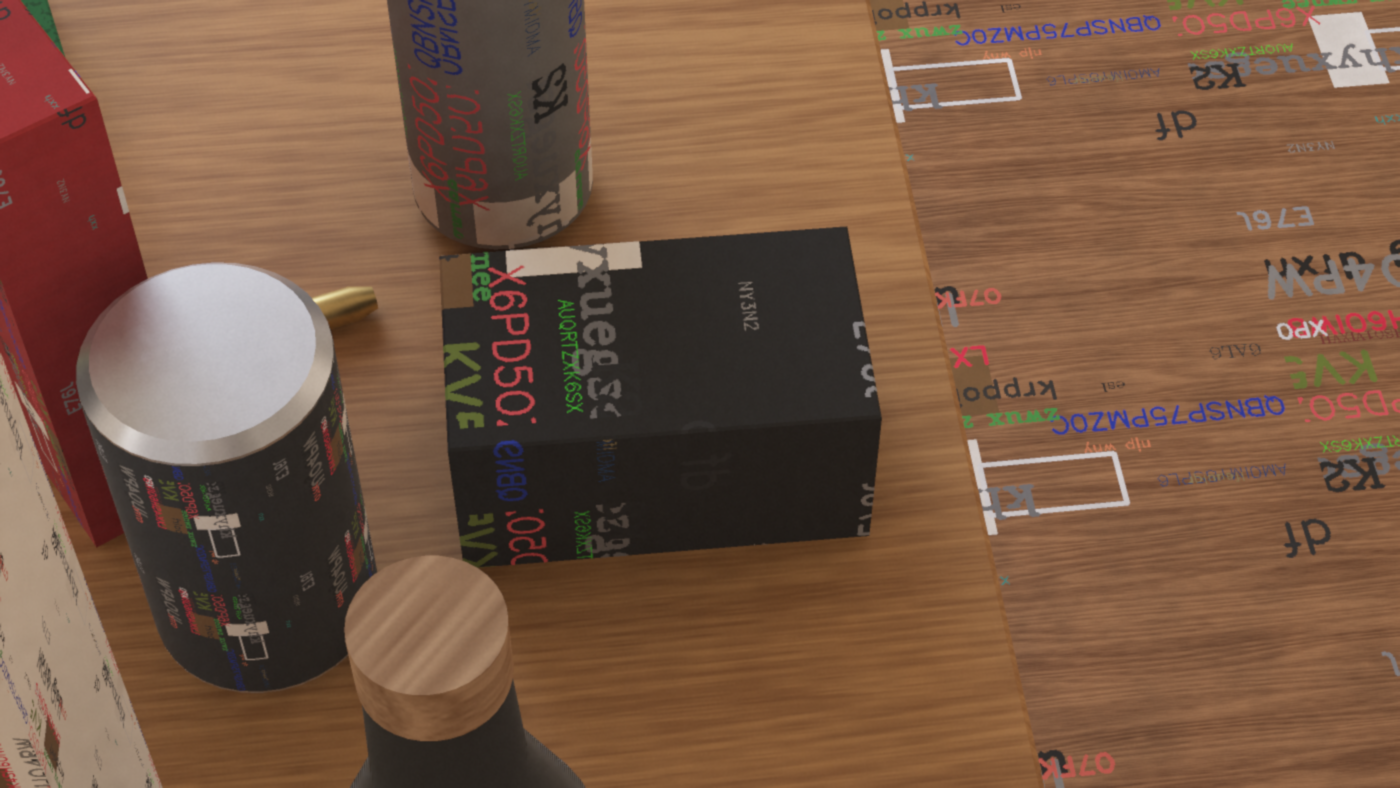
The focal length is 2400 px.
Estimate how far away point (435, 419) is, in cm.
75.6
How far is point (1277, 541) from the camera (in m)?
1.63
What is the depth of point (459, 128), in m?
0.75
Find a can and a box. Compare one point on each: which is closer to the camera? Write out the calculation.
Can: at (231, 470), depth ≈ 60.5 cm
Box: at (658, 396), depth ≈ 68.4 cm
Compare the depths: 60.5 < 68.4
Closer: can
